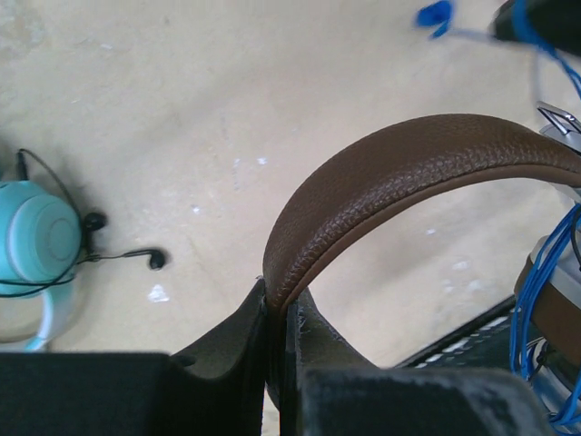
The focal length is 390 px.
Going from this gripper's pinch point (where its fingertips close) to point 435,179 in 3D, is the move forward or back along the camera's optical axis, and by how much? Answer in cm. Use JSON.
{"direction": "back", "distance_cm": 5.1}

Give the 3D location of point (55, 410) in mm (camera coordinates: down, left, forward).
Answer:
(15, 19, 31)

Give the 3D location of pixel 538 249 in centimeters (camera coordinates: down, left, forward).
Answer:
(1.4, -11.3, 17.1)

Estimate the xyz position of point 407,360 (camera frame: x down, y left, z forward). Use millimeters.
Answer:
(137, -113, 370)

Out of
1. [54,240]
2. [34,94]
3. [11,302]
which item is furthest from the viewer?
[11,302]

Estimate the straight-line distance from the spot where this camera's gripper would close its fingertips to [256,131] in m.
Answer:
0.216

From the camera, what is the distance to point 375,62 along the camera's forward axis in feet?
1.086

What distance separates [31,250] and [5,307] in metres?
0.119

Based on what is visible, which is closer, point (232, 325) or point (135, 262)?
point (232, 325)

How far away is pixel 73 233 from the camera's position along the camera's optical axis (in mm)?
317

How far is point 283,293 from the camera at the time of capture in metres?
0.110

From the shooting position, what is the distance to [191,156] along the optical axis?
0.339m

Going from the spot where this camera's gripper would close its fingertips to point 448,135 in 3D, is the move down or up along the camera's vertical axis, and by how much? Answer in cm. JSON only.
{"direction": "up", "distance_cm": 4.9}

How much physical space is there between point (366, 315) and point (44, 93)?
1.111 feet

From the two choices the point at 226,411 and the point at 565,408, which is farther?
the point at 565,408

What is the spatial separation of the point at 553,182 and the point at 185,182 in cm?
28.7

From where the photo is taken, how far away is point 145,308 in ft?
1.171

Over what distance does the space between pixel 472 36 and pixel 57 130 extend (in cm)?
36.2

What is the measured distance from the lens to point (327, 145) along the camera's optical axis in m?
0.340

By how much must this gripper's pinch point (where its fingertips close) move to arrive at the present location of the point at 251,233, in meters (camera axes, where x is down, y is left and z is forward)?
(-0.012, 0.032, 0.201)

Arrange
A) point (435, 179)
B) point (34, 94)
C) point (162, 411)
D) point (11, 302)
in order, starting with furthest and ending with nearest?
point (11, 302) > point (34, 94) > point (435, 179) > point (162, 411)

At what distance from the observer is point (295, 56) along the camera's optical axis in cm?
32.9

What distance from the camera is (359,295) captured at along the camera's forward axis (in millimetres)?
360

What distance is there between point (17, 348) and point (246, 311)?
333 millimetres

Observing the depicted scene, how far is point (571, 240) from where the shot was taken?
15.3 cm

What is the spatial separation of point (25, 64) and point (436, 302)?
1.348 feet
